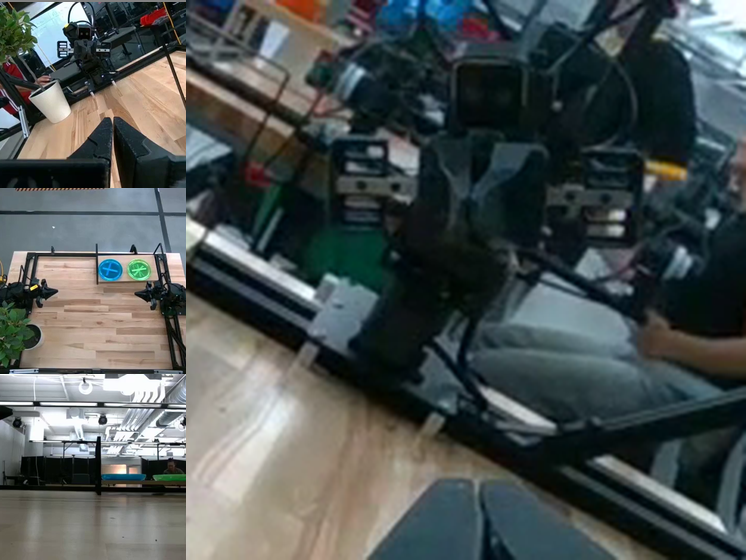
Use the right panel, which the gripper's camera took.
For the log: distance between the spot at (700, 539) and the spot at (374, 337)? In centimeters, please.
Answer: Roughly 30.9 cm in a straight line.
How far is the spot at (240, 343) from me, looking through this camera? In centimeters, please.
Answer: Approximately 71.4 cm.
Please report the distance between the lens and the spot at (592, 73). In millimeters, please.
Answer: 662 mm.
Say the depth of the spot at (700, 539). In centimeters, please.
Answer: Depth: 80.7 cm.
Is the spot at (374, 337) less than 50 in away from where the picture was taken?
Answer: yep
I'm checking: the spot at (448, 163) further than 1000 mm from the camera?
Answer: nope
